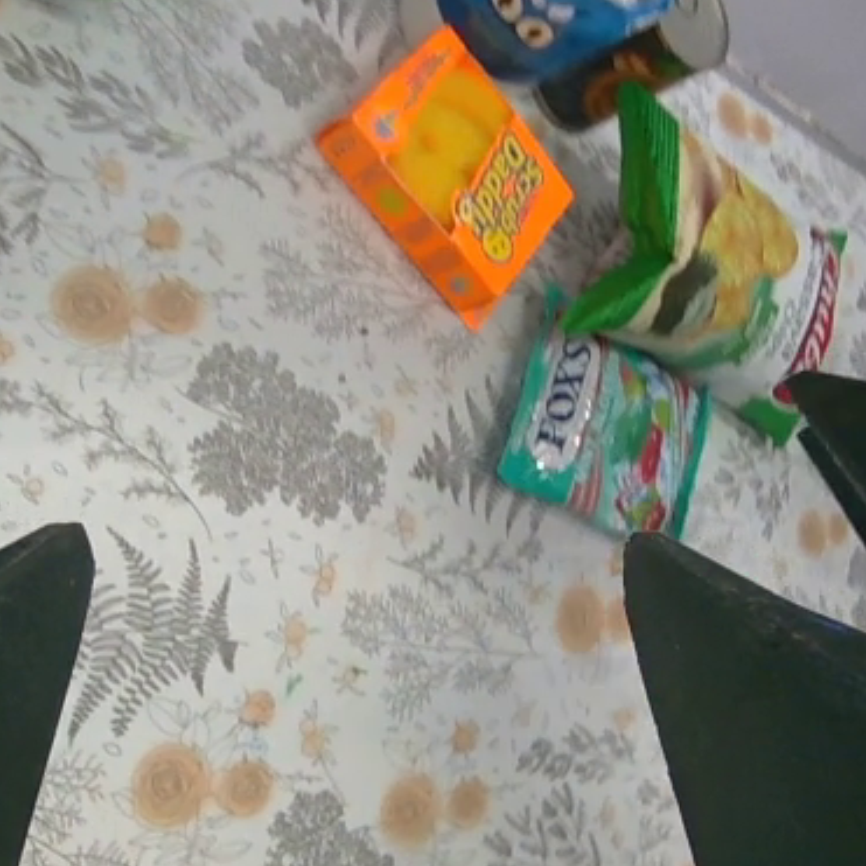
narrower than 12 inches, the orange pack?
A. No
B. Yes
B
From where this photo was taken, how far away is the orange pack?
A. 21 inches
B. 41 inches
A
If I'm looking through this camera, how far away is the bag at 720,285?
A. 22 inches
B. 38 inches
A
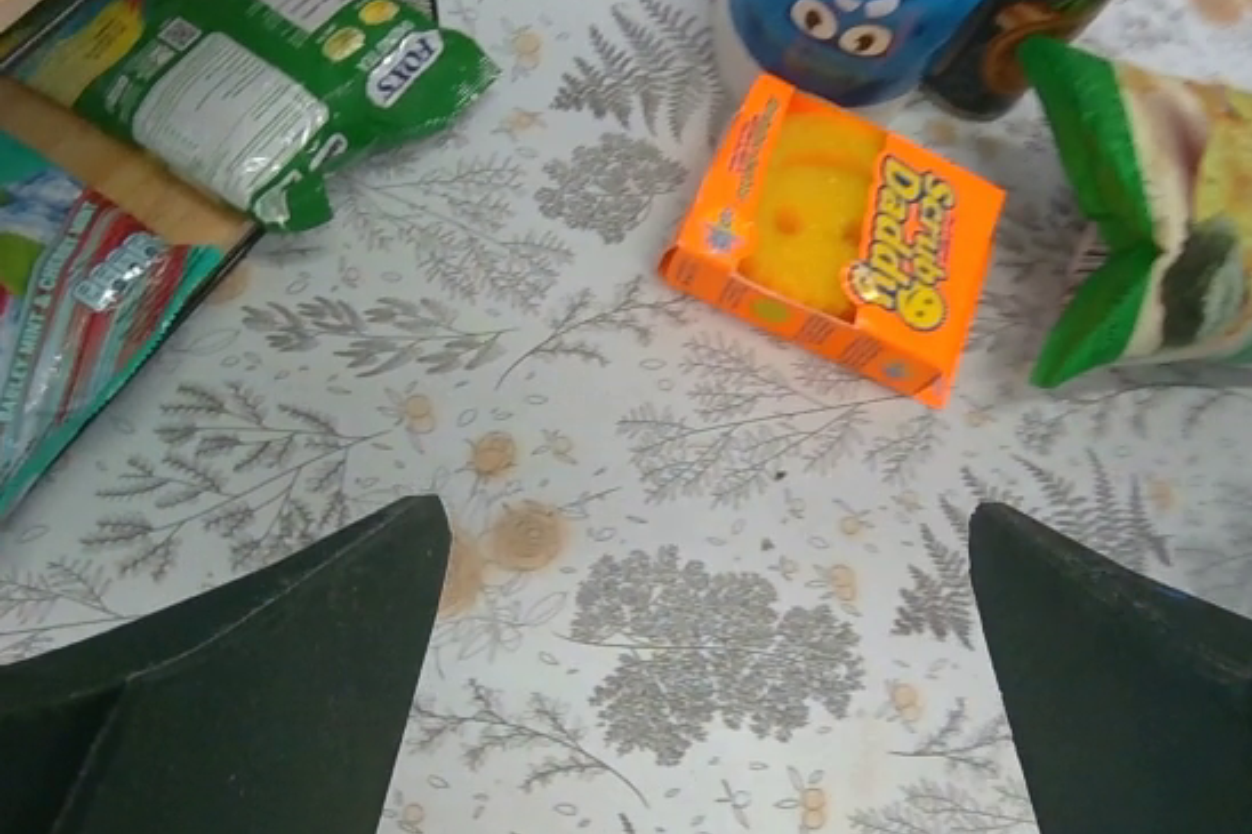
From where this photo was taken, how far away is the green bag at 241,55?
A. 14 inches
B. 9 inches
A
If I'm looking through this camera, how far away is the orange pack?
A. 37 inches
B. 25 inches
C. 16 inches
C
